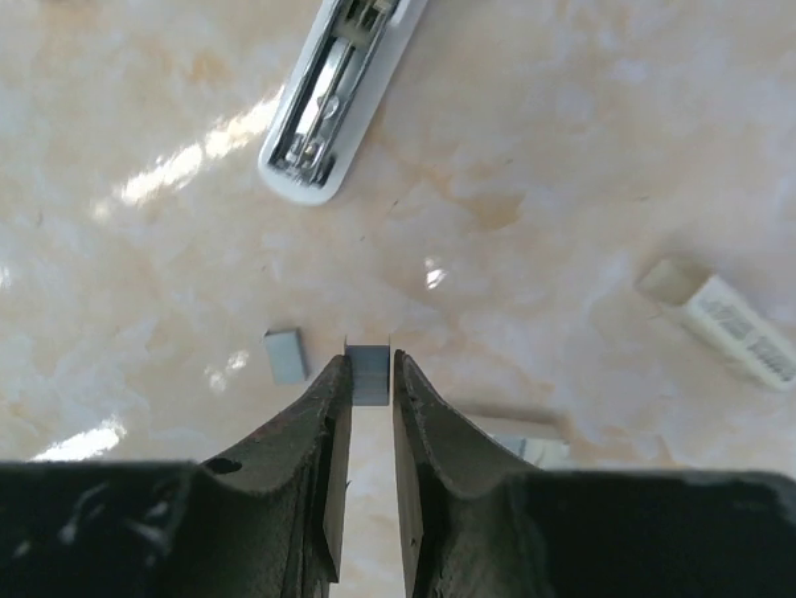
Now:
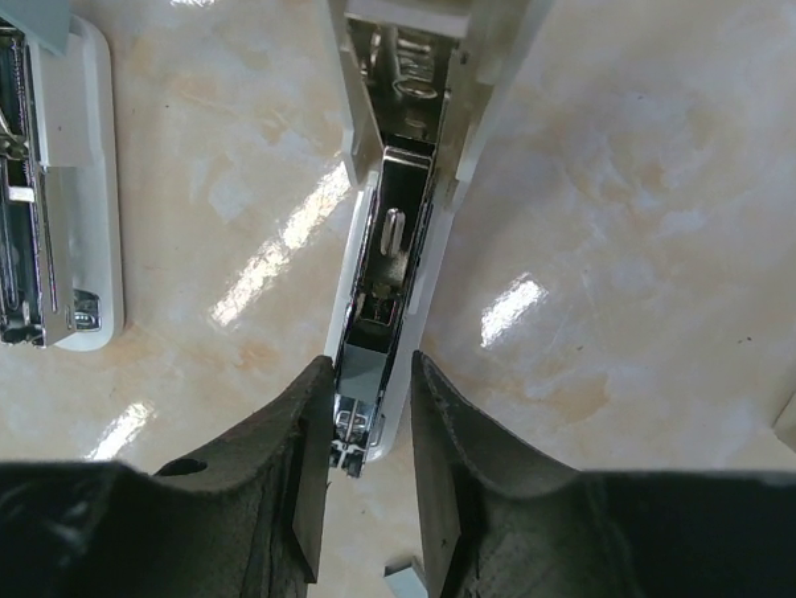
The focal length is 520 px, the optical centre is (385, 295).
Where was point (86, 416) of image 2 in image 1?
[2, 77]
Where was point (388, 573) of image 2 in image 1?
[268, 334]
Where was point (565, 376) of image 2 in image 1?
[490, 184]
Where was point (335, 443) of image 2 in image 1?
moved
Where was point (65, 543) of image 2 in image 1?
on the gripper
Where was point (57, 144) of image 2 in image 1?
out of view
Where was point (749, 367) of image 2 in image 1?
[636, 224]
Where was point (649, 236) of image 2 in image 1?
[600, 76]
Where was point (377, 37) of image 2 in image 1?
moved
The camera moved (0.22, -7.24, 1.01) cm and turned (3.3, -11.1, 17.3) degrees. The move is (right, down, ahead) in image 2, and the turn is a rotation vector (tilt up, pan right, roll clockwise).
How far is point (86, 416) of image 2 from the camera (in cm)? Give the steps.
Match in image 1: (2, 77)
Lens distortion: small
Without the rotation = (2, 77) rotated by (-3.3, 11.1, -17.3) degrees = (107, 227)
Parallax in y = 227 − 416 = -189 px
Pixels from centre = 227 − 295 = -68 px
Depth = (focal length × move down − pixels from centre × move ahead) ÷ parallax = (520 × (-7.24) − (-68) × 1.01) ÷ (-189) = (-3764.8 − (-68.68)) ÷ (-189) = -3696.12 ÷ (-189) = 19.6 cm
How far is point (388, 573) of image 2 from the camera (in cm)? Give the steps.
Match in image 1: (268, 334)
Lens distortion: small
Without the rotation = (268, 334) rotated by (-3.3, 11.1, -17.3) degrees = (390, 380)
Parallax in y = 380 − 573 = -193 px
Pixels from centre = 380 − 295 = 85 px
Depth = (focal length × move down − pixels from centre × move ahead) ÷ parallax = (520 × (-7.24) − 85 × 1.01) ÷ (-193) = (-3764.8 − 85.85) ÷ (-193) = -3850.65 ÷ (-193) = 20.0 cm
